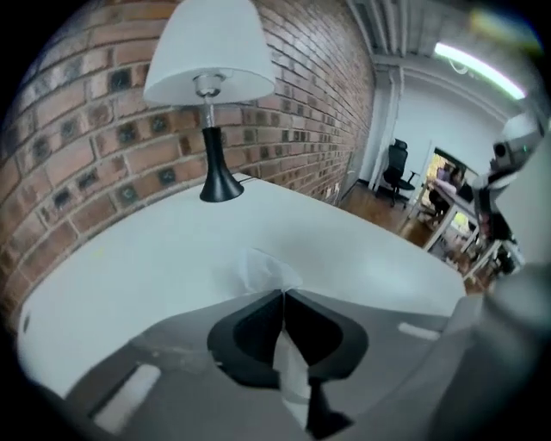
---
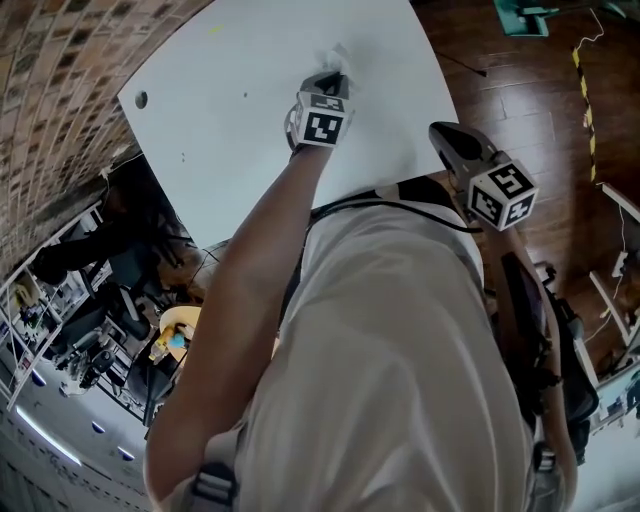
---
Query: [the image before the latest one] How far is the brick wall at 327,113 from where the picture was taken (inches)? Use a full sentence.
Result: The camera sees the brick wall at 327,113 at a depth of 24.4 inches.
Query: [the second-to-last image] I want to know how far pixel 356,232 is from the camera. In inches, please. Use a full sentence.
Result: The photo places pixel 356,232 at a depth of 7.2 inches.
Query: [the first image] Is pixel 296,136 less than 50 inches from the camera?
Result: yep
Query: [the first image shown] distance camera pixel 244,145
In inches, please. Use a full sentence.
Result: Measured from the camera, pixel 244,145 is 14.1 inches away.
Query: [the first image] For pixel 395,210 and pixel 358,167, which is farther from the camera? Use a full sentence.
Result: Of pixel 395,210 and pixel 358,167, the one farther from the camera is pixel 358,167.
